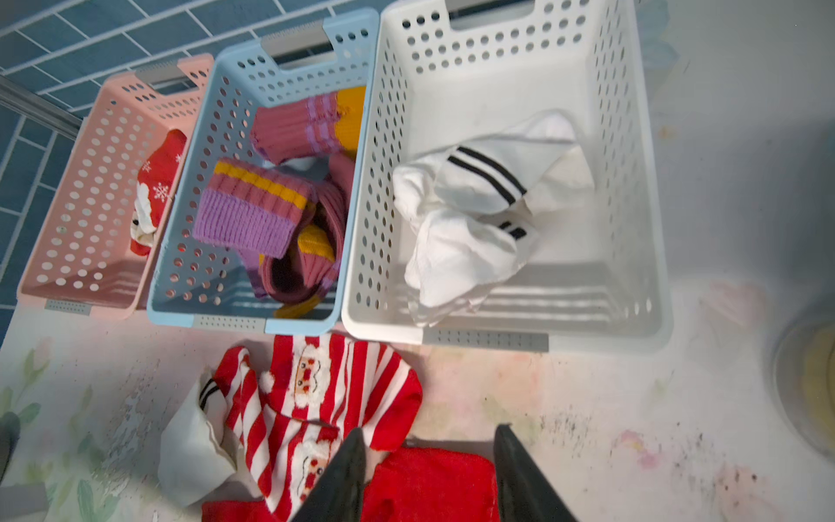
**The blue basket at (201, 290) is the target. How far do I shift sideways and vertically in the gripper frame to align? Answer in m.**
Left by 0.245 m, then down by 0.076 m

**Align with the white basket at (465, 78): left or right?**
Right

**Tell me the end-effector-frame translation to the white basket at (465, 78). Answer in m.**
Right by 0.048 m, then up by 0.121 m, then forward by 0.334 m

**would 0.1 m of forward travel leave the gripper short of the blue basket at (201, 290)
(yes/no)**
Yes

